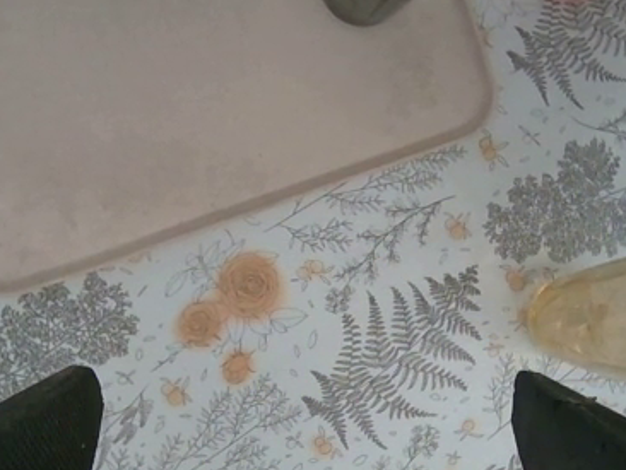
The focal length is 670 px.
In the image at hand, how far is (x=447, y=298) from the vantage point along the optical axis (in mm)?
480

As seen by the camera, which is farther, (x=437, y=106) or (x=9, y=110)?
(x=437, y=106)

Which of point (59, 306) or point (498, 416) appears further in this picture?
point (498, 416)

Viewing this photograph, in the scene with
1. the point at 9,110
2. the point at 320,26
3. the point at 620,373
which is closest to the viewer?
the point at 620,373

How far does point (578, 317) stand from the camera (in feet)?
1.345

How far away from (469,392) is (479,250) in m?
0.103

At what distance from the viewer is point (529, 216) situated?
0.495m

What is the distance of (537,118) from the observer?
0.501m

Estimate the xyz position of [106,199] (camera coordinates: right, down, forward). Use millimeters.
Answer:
(-134, -23, 438)

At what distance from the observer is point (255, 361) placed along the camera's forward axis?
0.451 meters

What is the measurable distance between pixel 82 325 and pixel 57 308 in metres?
0.020

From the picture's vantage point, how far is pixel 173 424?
0.438 meters

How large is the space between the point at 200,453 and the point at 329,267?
154 millimetres

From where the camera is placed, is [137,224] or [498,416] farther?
[498,416]

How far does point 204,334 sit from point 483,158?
234 millimetres

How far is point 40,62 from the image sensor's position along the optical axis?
43.5 cm

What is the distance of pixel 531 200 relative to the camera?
19.55 inches

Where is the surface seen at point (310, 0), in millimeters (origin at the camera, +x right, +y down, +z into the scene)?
(-2, -158, 472)

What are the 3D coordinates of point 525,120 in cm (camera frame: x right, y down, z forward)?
(15.5, -8.2, 50.0)

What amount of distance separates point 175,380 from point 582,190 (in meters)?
0.326

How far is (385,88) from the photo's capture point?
477mm

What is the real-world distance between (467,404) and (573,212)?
6.39 inches

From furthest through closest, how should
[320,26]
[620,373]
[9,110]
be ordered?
[320,26] > [9,110] > [620,373]
